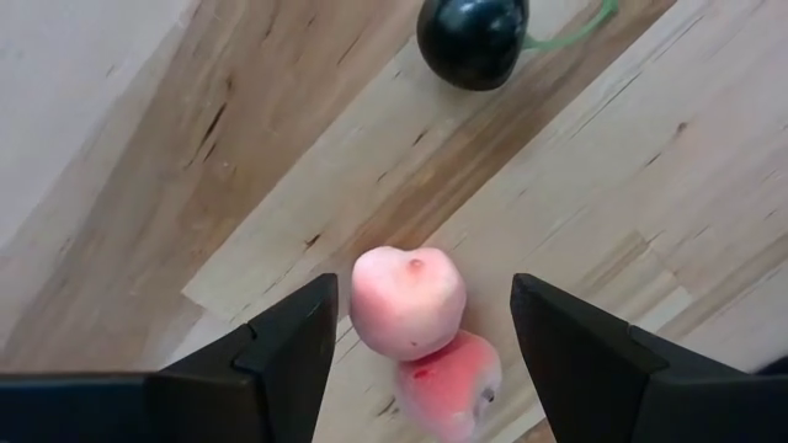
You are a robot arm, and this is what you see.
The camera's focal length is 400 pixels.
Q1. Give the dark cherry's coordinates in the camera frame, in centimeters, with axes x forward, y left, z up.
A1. (8.6, -1.6, 4.2)

